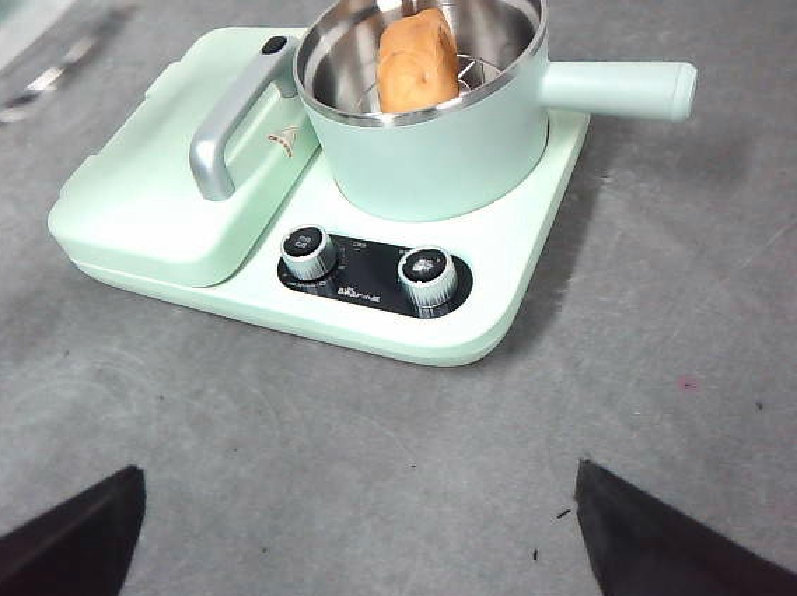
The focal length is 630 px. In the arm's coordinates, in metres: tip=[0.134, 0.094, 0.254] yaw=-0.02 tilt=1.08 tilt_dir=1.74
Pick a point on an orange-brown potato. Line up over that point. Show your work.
Orange-brown potato: pixel (415, 59)
Spot straight below the gripper: below the image
Error right in the image ≈ 0.004 m
Error up in the image ≈ 0.315 m
Image right, in the arm's axes = (cos(yaw), sin(yaw)) = (cos(-0.02), sin(-0.02)) = (1.000, -0.020)
Image up, in the arm's axes = (-sin(yaw), cos(yaw)) = (0.020, 1.000)
Move = error right · image right + error up · image up = 0.004 · (1.000, -0.020) + 0.315 · (0.020, 1.000) = (0.010, 0.315) m
Target = tip + move = (0.134, 0.094) + (0.010, 0.315) = (0.144, 0.409) m
Distance to move = √(0.010² + 0.315²) = 0.315 m
Lined up already (within 0.02 m)? 0.315 ≥ 0.02, so no
